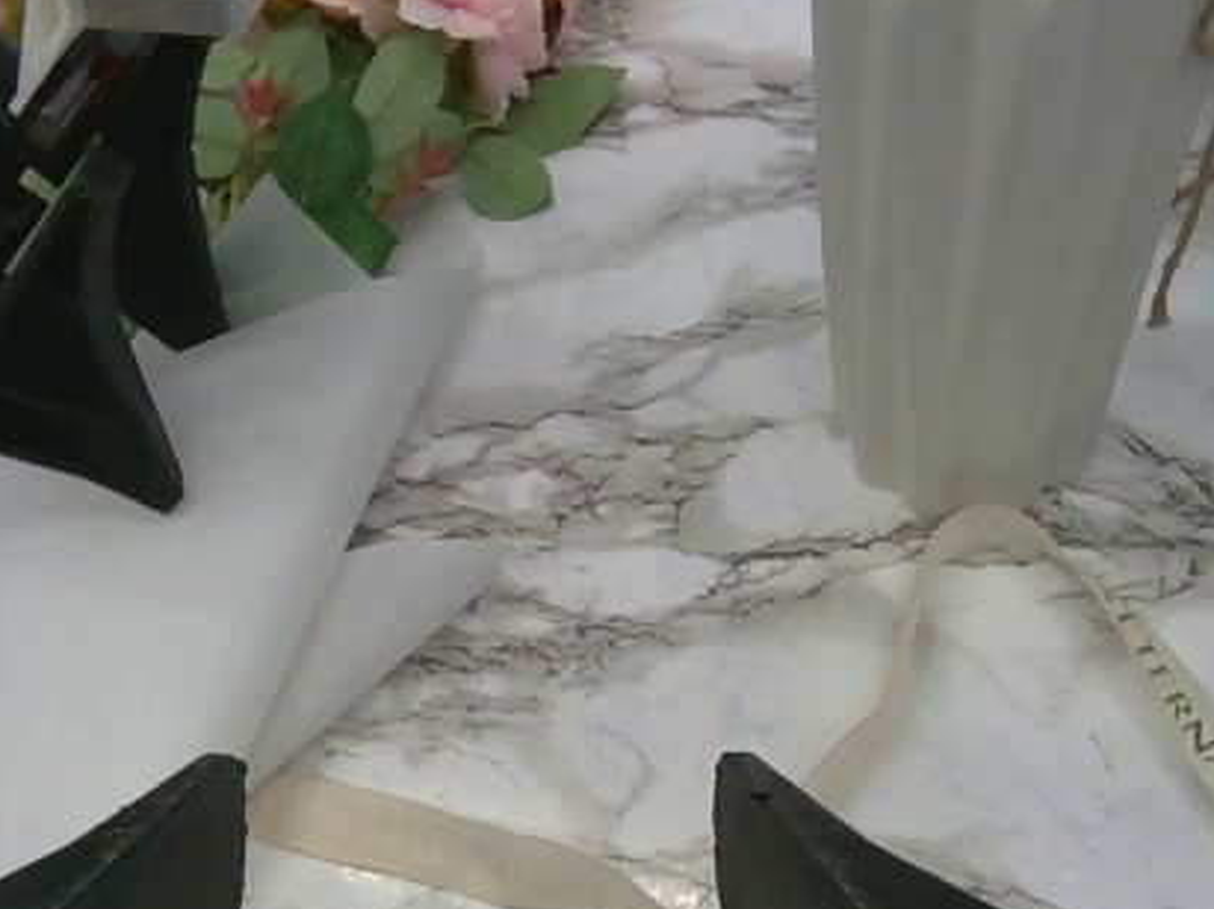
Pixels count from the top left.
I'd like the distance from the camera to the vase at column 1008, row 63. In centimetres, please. ~20.6 cm
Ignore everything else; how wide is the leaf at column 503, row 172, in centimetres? ~3.7 cm
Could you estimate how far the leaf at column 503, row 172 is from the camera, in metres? ~0.469 m
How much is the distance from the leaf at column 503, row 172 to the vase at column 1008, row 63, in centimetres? ~29.2 cm
